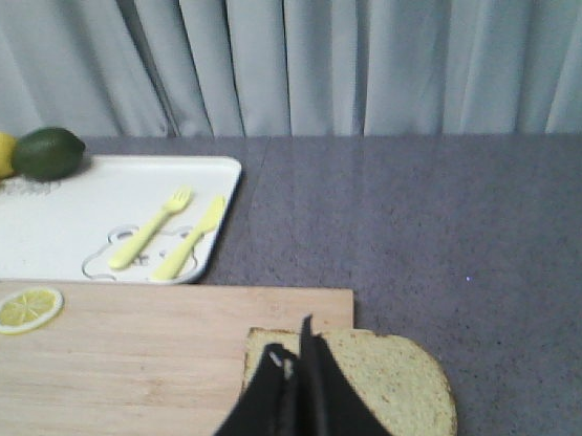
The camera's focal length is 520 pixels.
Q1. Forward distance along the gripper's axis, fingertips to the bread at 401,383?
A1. 19.8 centimeters

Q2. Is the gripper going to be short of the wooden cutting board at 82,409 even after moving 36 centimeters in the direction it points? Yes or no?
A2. no

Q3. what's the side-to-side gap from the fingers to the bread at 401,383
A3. right 7.3 centimeters

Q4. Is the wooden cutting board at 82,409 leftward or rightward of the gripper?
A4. left

